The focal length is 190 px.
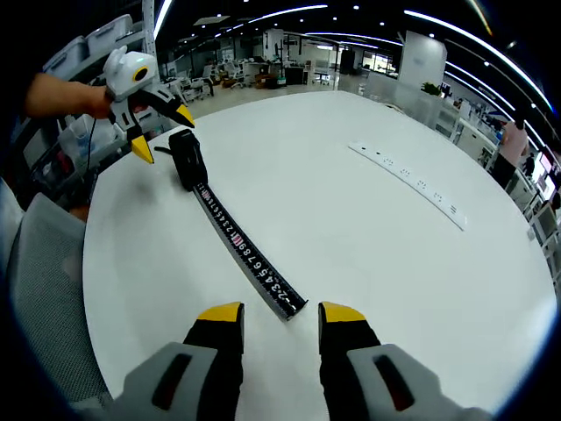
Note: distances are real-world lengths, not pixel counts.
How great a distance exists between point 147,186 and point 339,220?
34.7 centimetres

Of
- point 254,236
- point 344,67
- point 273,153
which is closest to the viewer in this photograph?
point 254,236

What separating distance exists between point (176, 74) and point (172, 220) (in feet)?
19.656

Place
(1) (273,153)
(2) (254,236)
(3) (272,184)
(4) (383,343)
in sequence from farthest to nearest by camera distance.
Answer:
1. (1) (273,153)
2. (3) (272,184)
3. (2) (254,236)
4. (4) (383,343)

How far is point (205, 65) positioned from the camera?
3.531 m

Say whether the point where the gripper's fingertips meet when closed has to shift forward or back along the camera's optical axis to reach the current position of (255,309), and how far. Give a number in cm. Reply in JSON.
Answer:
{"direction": "forward", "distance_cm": 3.9}

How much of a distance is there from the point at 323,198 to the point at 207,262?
0.176 metres

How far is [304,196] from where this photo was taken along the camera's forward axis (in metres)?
0.262

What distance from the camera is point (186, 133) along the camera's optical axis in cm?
23.5

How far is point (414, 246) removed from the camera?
0.207 m

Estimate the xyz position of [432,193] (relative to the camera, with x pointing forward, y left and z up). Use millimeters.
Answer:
(279, -294, 46)

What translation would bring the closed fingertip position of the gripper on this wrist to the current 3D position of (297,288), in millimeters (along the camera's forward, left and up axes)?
(53, -10, -11)

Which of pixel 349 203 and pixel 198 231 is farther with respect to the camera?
pixel 349 203

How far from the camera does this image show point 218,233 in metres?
0.219

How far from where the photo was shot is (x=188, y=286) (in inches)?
6.90

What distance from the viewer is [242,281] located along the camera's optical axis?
0.599ft

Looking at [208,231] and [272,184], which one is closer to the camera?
[208,231]

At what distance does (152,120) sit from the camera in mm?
710

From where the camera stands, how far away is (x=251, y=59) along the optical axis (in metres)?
3.921

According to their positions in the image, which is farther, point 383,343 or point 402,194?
point 402,194

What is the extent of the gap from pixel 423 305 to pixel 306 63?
6148 mm

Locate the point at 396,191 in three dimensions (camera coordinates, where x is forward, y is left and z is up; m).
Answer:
(0.276, -0.194, 0.043)

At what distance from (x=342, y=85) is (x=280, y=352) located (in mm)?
5955

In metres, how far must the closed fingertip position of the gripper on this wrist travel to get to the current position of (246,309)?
0.062

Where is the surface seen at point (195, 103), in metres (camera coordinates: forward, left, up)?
(3.377, 2.054, 2.607)

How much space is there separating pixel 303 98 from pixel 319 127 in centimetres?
31.6

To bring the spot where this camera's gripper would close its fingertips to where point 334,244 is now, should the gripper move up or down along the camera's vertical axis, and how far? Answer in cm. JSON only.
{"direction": "up", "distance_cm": 2.9}
